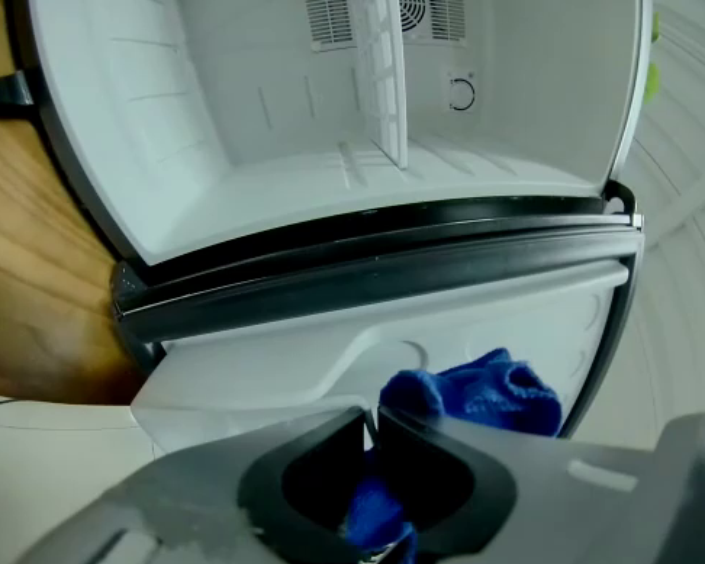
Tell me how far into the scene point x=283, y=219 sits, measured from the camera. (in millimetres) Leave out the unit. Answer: 140
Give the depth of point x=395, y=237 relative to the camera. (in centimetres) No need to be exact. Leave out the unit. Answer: 12
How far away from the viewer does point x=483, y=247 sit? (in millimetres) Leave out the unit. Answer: 108
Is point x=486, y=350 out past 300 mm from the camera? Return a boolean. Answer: false
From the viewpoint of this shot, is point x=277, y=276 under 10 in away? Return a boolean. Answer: true
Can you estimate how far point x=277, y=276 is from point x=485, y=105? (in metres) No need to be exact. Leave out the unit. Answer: 0.37
